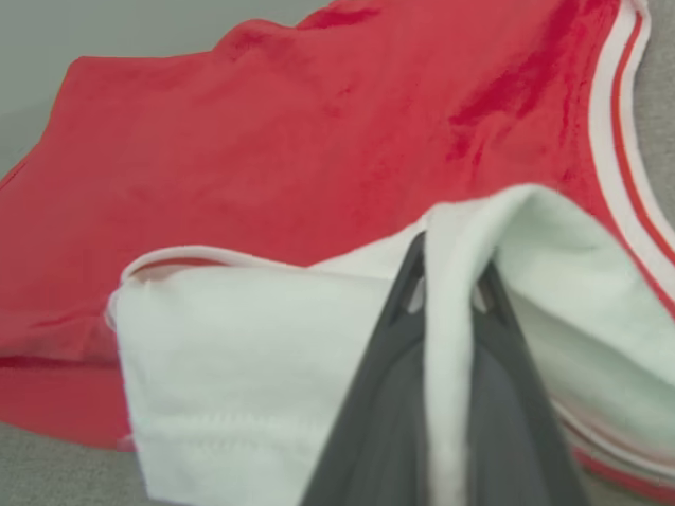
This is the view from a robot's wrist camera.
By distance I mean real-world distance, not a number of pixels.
Q: how far between point 111,487 and point 88,191
A: ~174 mm
Q: Distance from camera to point 86,412 minus distance to point 613,106: what is it?
A: ~54 mm
Q: What's the as-the-crow-flies distance from point 86,412 to point 459,353?
A: ~184 mm
Q: Straight-line distance, point 391,160 to point 240,76?
A: ~141 mm
Q: Tell me the distance from the viewpoint to point 88,191.
A: ~315 mm
Q: Which is closer to where the photo was taken from, point 240,76 or point 391,160?
A: point 391,160
Q: How far back from the lens is point 111,487?
A: ~198 mm
